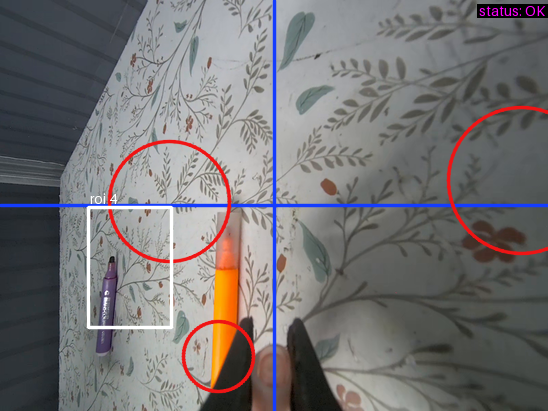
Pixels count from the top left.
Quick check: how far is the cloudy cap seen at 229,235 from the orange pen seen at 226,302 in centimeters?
4.1 cm
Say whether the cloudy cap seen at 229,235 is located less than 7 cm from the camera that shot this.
no
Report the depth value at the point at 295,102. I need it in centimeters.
13.3 cm
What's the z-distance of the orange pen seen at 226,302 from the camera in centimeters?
15.0 cm
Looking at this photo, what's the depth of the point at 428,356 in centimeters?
9.0 cm
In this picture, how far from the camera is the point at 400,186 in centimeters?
9.7 cm
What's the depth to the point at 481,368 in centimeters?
8.0 cm
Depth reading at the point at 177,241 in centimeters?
21.1 cm
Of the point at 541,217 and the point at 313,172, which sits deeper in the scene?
the point at 313,172
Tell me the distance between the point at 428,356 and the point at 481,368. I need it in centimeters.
1.5 cm
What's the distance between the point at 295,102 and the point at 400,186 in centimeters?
7.3 cm
